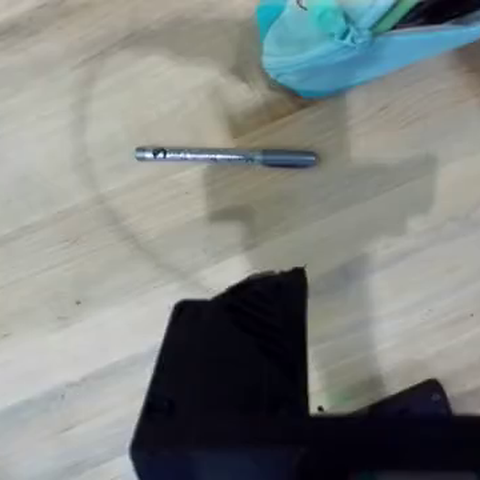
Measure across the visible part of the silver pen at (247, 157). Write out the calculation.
Physical size ≈ 14.4 cm
Edges: (135, 155), (317, 159)
Size in pixels = sqrt((317 - 135)^2 + (159 - 155)^2) = 182 px
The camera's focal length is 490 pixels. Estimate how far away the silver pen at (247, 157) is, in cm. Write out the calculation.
Depth = focal length * physical size / size in pixels = 490 * 14.4 / 182 = 38.8 cm
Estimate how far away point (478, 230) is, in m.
0.445
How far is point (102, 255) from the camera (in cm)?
40.3
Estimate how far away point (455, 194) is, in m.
0.432
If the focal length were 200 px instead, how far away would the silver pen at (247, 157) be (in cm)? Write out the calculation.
Depth = focal length * physical size / size in pixels = 200 * 14.4 / 182 = 15.8 cm
